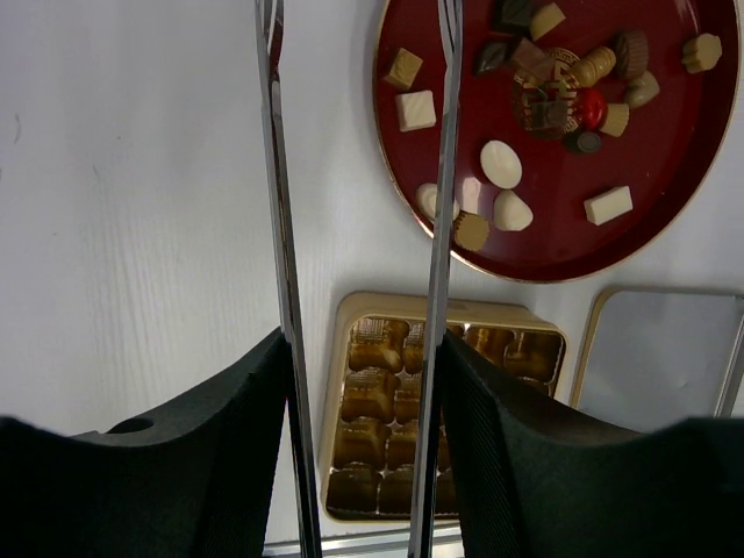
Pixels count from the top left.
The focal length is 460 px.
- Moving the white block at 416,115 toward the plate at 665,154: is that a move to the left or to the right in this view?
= right
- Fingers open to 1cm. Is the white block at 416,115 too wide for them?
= Yes
